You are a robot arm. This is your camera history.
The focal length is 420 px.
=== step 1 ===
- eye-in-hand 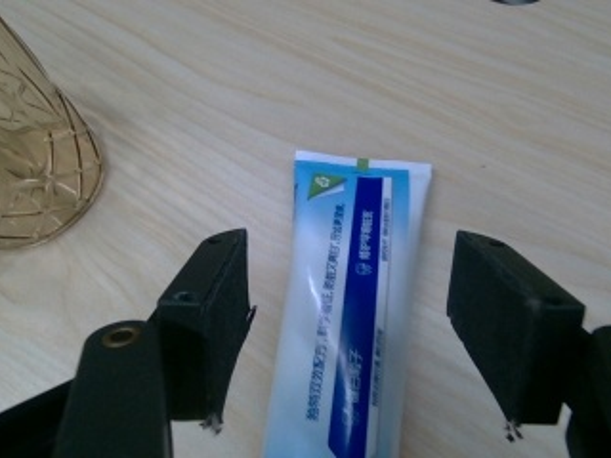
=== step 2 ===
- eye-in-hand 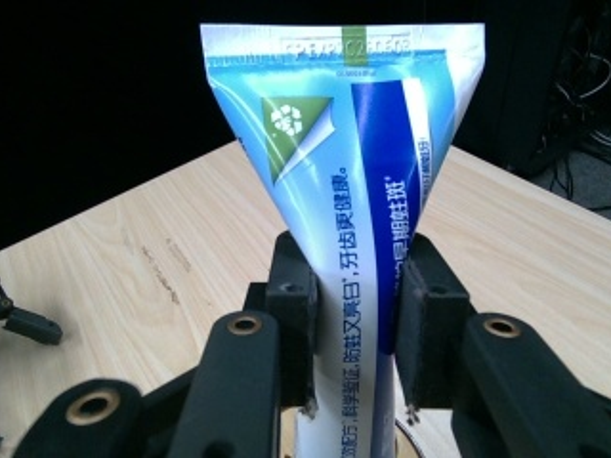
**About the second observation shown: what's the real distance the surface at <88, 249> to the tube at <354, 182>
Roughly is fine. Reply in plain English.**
Approximately 41 centimeters.

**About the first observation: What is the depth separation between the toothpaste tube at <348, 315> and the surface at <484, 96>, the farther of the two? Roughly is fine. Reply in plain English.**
Roughly 6 centimeters.

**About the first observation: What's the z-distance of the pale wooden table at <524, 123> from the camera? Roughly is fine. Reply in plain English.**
Around 19 centimeters.

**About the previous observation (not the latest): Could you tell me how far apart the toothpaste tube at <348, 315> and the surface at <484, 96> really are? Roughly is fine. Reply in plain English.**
Looks like 13 centimeters.

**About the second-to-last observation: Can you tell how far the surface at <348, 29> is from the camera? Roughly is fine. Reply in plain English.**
Looks like 22 centimeters.

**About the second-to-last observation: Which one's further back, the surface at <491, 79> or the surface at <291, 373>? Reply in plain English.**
I think the surface at <491, 79>.

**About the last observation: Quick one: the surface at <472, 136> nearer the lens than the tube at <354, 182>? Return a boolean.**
false

